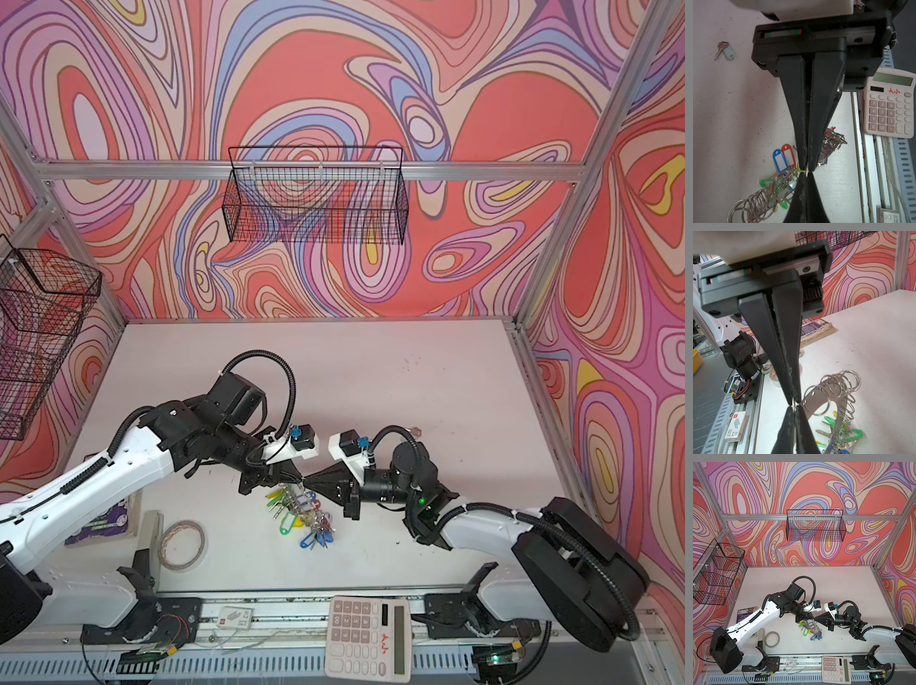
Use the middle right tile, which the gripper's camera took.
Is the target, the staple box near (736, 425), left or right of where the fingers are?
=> Left.
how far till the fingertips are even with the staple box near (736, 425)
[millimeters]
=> 115 mm.
